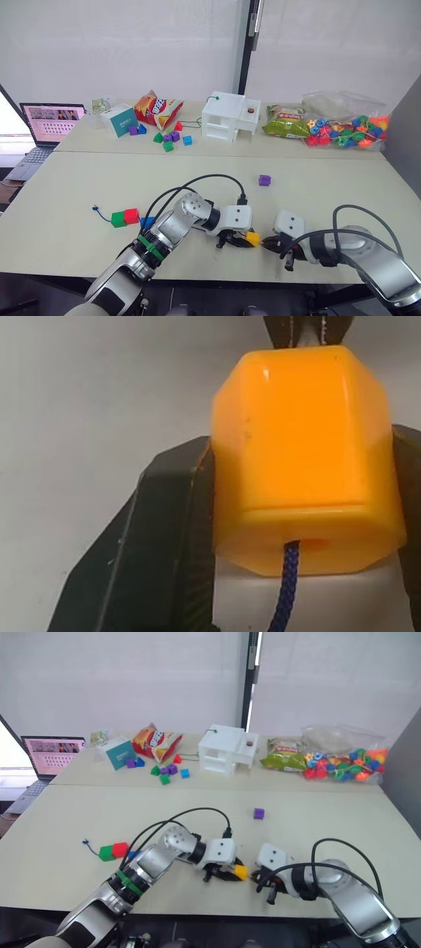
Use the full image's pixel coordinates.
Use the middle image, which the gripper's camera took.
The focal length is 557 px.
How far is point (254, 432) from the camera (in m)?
0.086
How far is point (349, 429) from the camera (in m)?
0.084
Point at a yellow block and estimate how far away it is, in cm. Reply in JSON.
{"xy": [303, 459], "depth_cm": 8.2}
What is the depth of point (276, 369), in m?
0.091
